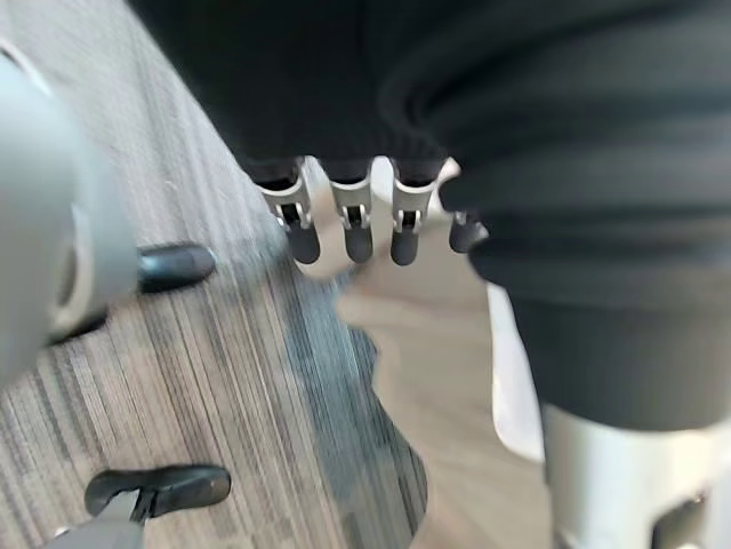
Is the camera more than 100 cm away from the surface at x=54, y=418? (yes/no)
No.
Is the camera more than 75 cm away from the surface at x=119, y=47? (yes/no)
No.
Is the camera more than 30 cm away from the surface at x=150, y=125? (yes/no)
Yes.
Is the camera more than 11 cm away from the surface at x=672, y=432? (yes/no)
No.
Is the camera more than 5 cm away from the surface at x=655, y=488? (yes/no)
Yes.
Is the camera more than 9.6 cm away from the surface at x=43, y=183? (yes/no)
Yes.
